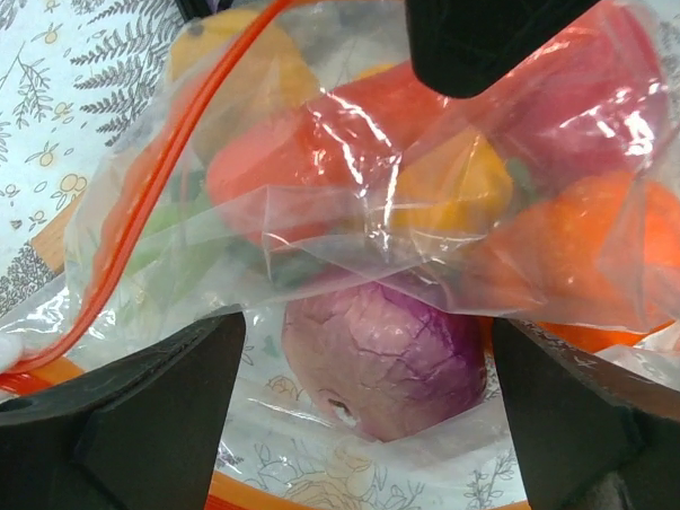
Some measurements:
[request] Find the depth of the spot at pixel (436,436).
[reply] 209 millimetres, roughly.
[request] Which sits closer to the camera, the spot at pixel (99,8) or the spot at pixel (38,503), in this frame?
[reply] That would be the spot at pixel (38,503).
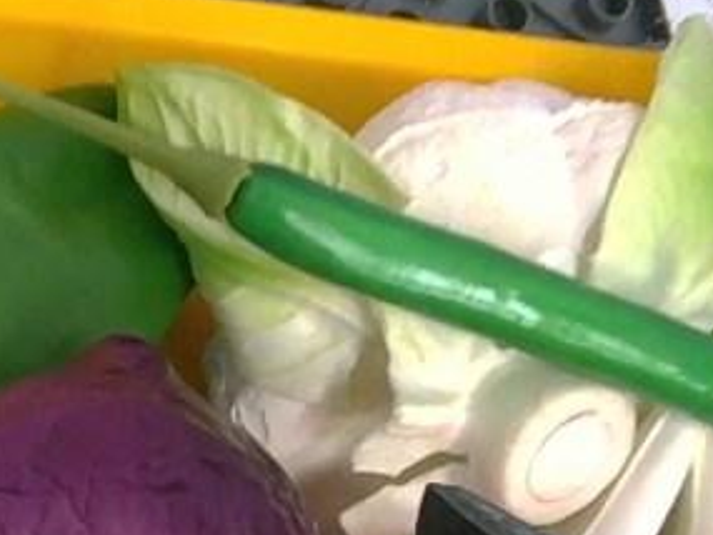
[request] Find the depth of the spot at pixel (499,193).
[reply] 216 millimetres, roughly.
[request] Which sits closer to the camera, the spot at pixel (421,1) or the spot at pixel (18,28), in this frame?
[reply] That would be the spot at pixel (18,28).
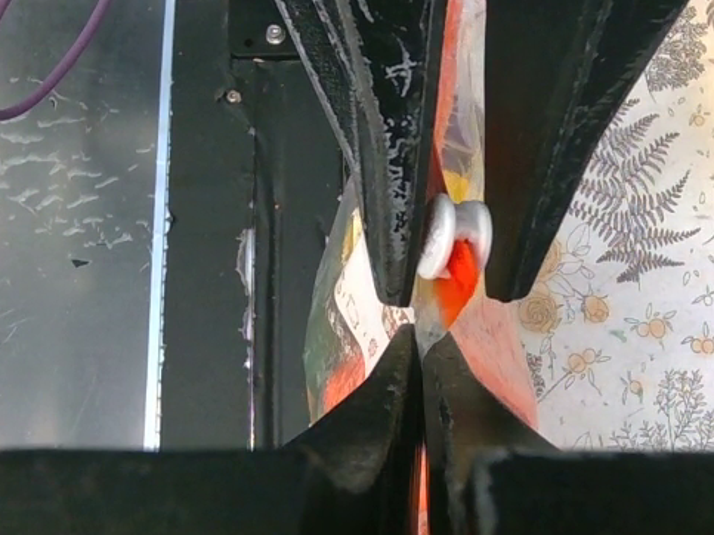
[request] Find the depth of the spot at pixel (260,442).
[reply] 424 millimetres, roughly.
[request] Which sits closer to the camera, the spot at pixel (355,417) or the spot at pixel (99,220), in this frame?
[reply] That would be the spot at pixel (355,417).
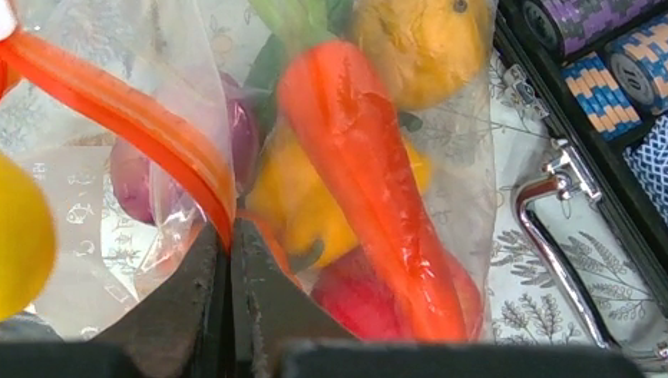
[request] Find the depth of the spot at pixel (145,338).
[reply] 78 millimetres, roughly.
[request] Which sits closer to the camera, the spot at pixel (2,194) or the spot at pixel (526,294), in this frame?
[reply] That would be the spot at pixel (2,194).
